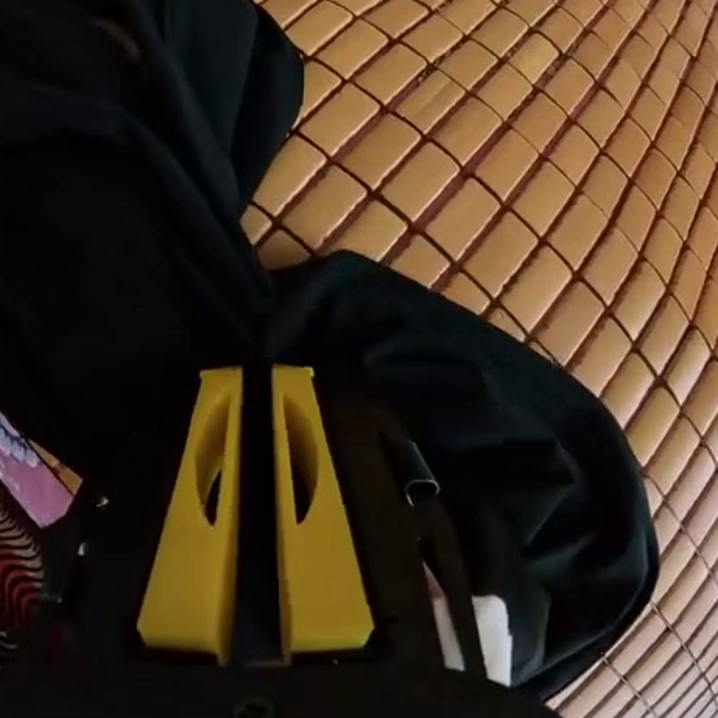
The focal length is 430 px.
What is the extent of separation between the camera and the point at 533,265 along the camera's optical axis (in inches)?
7.27

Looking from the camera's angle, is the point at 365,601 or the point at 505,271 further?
the point at 505,271

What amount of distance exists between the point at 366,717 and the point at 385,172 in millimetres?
184

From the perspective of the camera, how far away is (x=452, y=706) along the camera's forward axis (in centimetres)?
4.6

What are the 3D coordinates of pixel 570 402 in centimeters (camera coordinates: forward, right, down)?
(17.0, 8.7, 1.7)

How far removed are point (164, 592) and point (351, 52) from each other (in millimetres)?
225

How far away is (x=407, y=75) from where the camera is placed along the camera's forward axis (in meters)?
0.185

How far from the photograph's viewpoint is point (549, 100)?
0.195 m

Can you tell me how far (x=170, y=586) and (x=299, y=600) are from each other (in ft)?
0.068

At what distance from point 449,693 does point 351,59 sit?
0.229m

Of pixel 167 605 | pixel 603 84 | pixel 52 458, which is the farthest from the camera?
pixel 603 84

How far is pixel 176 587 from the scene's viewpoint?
0.058 meters

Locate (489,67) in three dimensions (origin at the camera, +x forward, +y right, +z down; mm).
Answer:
(192, 73, -144)

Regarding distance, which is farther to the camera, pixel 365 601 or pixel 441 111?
pixel 441 111

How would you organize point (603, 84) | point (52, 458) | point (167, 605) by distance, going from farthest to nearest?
1. point (603, 84)
2. point (52, 458)
3. point (167, 605)

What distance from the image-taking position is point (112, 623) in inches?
1.97

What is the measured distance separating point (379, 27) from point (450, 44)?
3.7 cm

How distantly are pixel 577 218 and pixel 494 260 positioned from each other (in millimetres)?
51

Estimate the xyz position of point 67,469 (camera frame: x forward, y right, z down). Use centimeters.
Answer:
(15.5, -12.4, 4.8)

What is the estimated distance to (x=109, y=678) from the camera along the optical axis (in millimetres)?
40

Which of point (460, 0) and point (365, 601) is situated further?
point (460, 0)

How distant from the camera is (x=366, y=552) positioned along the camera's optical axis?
7.1 cm

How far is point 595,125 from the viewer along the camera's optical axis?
198 millimetres
